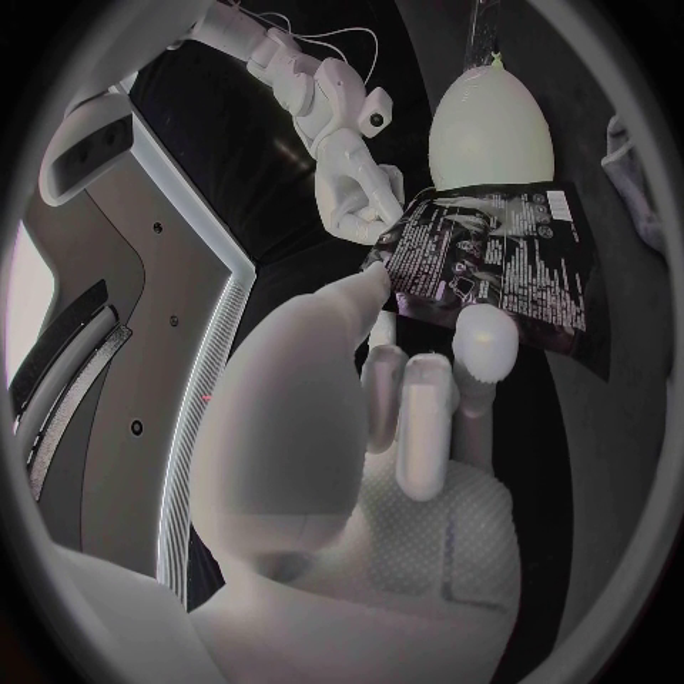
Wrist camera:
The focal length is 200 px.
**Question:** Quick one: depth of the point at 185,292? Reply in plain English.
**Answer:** About 43.7 inches from the camera.

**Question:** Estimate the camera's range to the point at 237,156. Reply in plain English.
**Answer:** 38.8 inches from the camera.

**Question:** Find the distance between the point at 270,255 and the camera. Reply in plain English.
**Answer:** I'd say 63.7 inches.

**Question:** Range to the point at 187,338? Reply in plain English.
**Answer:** Looks like 43.7 inches.

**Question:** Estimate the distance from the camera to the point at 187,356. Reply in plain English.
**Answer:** Roughly 43.2 inches.

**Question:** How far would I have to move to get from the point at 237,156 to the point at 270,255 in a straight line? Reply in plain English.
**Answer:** roughly 29.8 inches

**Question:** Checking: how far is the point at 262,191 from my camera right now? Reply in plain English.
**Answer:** About 47.4 inches from the camera.

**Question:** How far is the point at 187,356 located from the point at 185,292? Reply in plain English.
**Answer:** They're about 14.7 inches apart.

